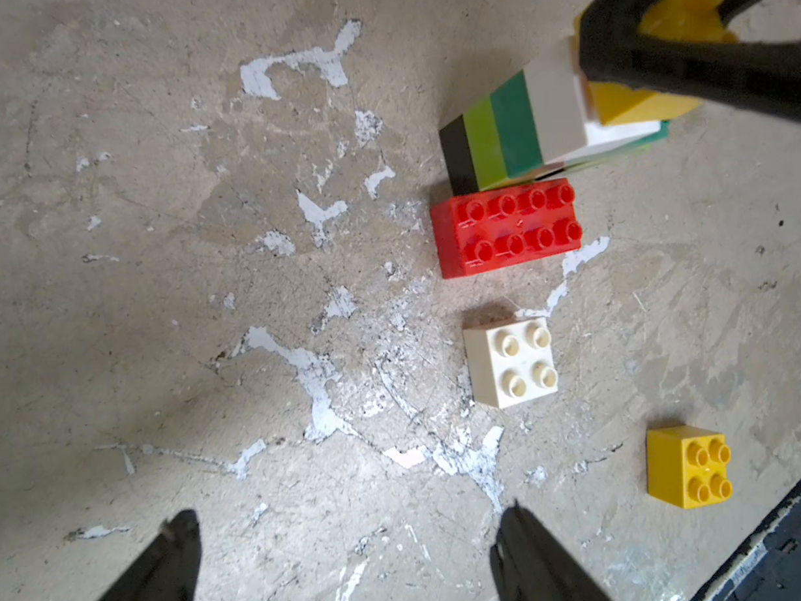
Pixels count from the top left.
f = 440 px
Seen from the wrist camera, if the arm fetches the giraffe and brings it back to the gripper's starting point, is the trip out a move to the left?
no
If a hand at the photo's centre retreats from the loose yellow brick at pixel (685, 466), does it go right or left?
left
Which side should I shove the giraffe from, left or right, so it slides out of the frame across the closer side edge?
left
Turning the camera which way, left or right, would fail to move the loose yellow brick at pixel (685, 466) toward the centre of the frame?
left
